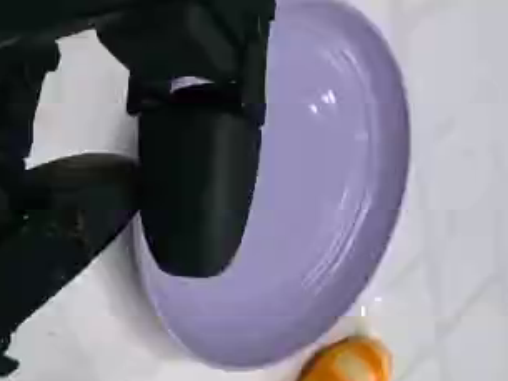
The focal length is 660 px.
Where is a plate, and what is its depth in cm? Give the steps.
Location: (332, 172)
Edge pixels: (191, 351), (385, 43)
Size in pixels = sqrt((385 - 191)^2 + (351 - 43)^2) = 364 px
Physical size ≈ 19.3 cm
Distance from the camera = focal length * physical size / size in pixels = 660 * 19.3 / 364 = 35.0 cm
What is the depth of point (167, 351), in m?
0.338
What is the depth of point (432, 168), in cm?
46.2
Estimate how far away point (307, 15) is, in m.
0.329
